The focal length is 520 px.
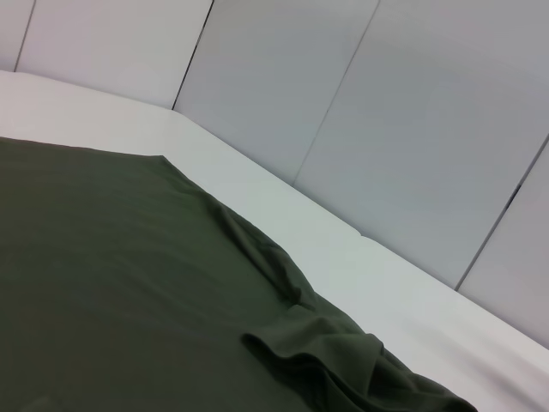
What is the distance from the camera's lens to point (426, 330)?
666 mm

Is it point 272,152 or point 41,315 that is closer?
point 41,315

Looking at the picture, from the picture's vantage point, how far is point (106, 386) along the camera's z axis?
1.099 feet

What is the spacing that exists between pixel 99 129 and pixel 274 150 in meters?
0.39

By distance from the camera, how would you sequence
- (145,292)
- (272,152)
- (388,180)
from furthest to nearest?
(272,152) → (388,180) → (145,292)

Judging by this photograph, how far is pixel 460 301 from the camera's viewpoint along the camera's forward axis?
33.53 inches

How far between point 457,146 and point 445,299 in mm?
270

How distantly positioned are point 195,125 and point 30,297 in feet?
2.85

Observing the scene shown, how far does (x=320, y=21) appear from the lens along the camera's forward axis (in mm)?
1060

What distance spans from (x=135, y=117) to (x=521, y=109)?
2.301 ft

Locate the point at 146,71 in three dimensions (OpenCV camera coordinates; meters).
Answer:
(-0.272, -0.308, 1.171)

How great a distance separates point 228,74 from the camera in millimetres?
1190

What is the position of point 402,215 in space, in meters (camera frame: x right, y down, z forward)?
(0.247, 0.011, 0.965)

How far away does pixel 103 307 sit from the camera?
1.351 feet

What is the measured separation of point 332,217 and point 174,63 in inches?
20.98

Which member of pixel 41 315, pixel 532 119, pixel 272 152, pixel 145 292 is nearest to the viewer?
pixel 41 315

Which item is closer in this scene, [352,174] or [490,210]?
[490,210]

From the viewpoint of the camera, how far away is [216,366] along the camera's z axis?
40.3 centimetres

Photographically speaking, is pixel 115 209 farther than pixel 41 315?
Yes

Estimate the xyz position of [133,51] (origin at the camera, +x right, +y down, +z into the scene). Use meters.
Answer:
(-0.288, -0.337, 1.123)

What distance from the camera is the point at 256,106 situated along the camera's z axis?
1.15 meters

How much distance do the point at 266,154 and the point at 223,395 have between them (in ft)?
2.64

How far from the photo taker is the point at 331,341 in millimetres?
487
